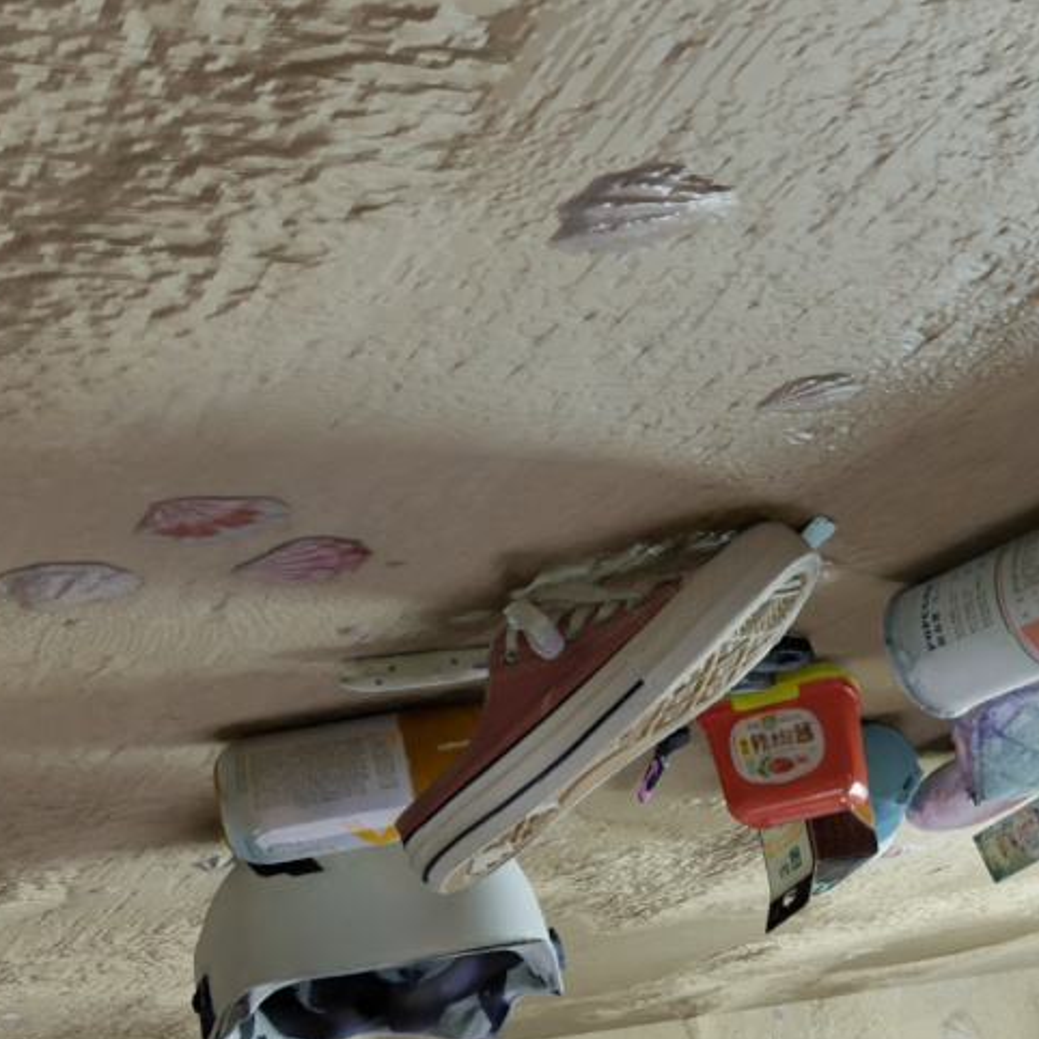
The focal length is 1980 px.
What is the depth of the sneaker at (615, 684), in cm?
88.9
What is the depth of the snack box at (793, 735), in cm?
114.4
